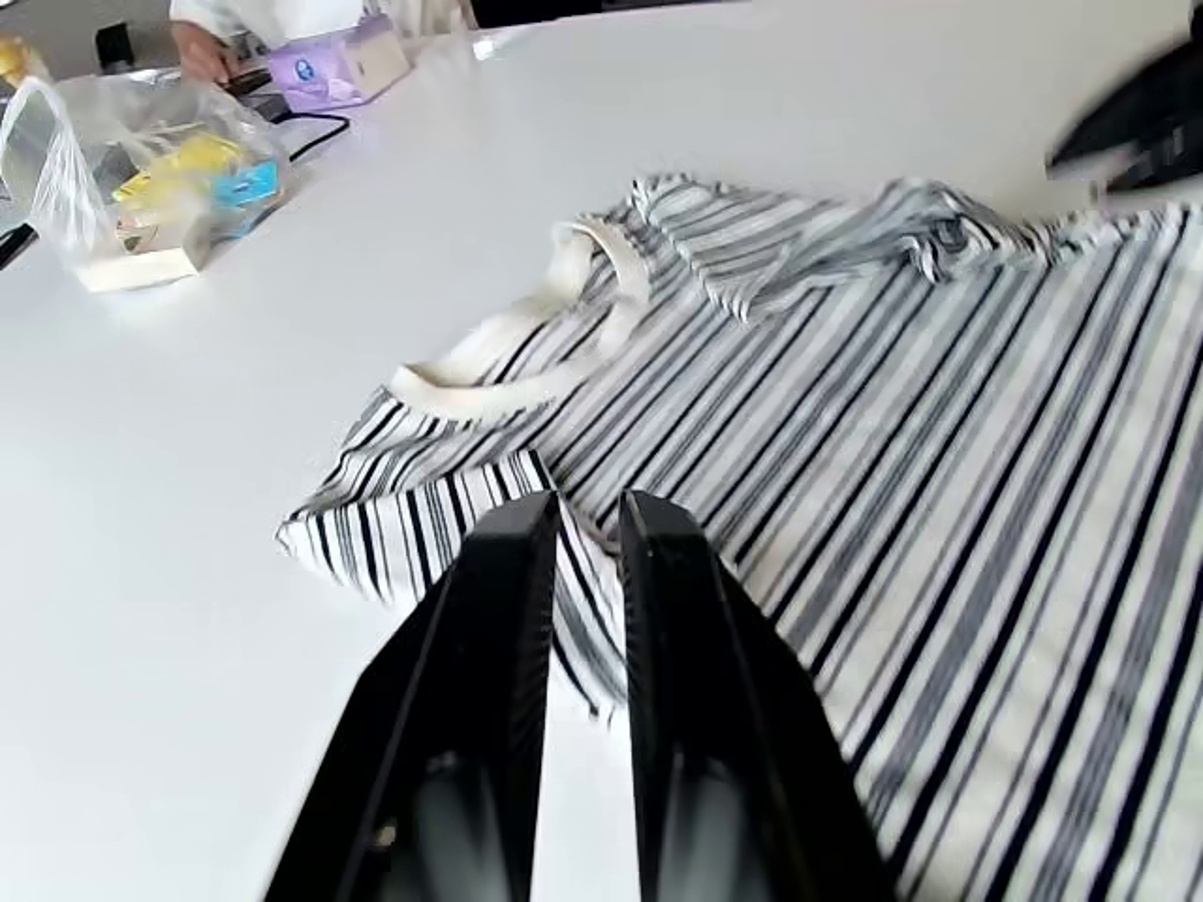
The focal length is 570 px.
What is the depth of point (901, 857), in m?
0.133
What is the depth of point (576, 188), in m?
0.402
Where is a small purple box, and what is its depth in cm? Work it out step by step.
Location: (331, 70)
Endpoints: (279, 87), (402, 49)
Span in the image = sqrt((402 - 279)^2 + (87 - 49)^2) = 129 px
Actual span: about 15.6 cm
Depth = focal length * actual span / span in the image = 570 * 15.6 / 129 = 68.9 cm
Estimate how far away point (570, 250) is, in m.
0.325
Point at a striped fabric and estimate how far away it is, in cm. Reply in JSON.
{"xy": [921, 408], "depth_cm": 20.9}
